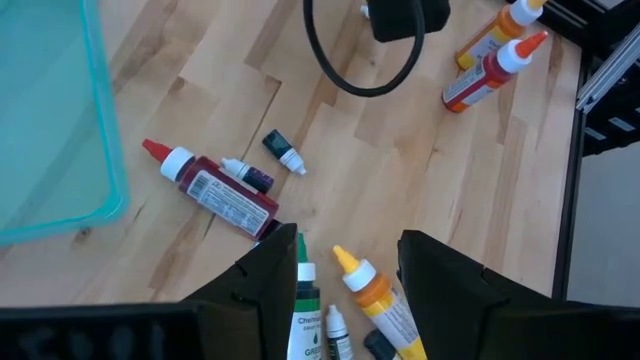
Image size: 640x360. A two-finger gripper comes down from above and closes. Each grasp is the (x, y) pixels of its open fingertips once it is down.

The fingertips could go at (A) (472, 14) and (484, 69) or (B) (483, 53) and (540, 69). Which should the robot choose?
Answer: B

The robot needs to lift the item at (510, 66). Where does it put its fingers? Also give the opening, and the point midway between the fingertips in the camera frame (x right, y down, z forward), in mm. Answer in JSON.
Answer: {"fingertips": [[505, 30], [516, 84]], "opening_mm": 58, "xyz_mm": [177, -119, 302]}

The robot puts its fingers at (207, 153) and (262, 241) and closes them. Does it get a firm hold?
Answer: Yes

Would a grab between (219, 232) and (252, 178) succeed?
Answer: Yes

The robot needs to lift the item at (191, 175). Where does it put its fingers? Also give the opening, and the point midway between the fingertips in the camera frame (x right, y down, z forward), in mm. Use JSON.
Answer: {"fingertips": [[197, 216], [230, 166]], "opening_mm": 51, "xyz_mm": [-92, 6, 276]}

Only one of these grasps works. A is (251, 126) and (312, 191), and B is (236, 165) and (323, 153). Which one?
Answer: A

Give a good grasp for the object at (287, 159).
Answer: [[270, 169], [299, 144]]

